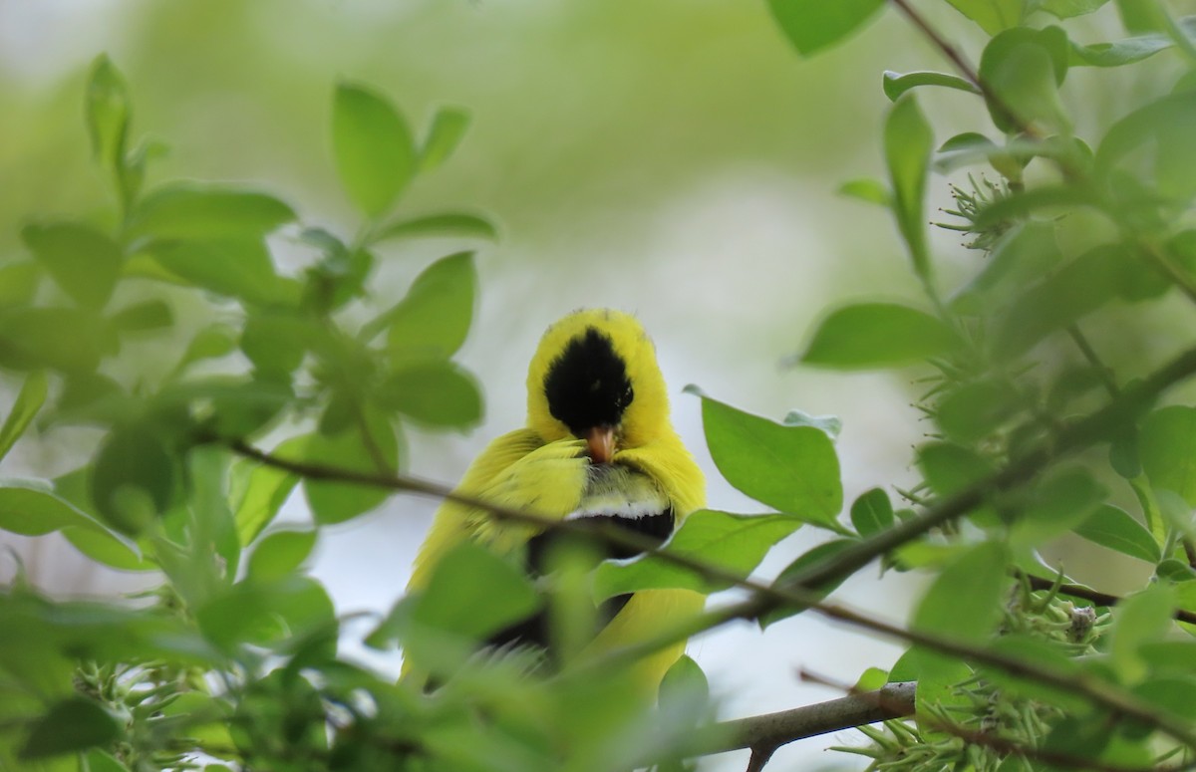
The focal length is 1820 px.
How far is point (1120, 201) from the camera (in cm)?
16.1
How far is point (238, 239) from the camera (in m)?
0.165
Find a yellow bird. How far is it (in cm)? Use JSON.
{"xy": [584, 473], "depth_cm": 29.5}
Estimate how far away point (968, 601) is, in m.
0.163
